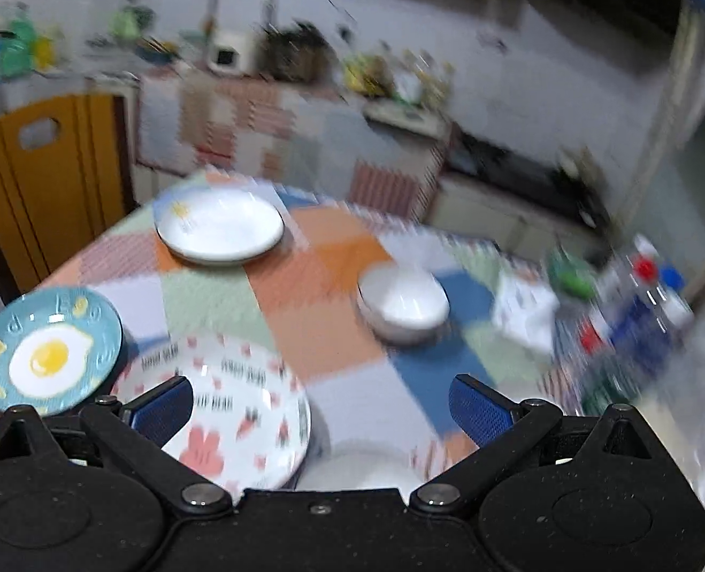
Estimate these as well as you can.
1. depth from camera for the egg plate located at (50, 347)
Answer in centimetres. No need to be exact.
~36 centimetres.
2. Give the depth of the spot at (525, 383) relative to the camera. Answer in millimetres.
~491 millimetres.
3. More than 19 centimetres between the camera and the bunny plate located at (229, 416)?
Yes.
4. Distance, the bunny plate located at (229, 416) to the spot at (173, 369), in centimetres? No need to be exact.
~8 centimetres.
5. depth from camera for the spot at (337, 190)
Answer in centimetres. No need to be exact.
~151 centimetres.
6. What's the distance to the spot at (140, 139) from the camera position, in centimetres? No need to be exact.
~157 centimetres.
